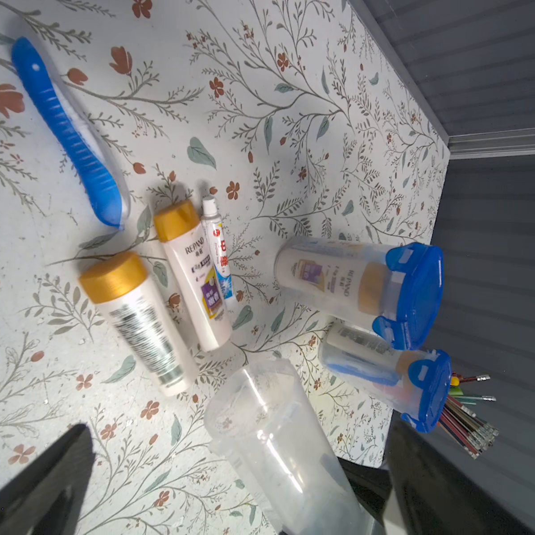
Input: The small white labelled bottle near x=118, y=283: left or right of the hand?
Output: left
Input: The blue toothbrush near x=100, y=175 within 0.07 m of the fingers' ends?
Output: no
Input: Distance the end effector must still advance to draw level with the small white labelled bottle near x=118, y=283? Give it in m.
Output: approx. 0.101 m
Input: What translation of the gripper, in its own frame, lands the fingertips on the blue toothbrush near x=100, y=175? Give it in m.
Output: 0.084 m left / 0.051 m up / 0.131 m forward
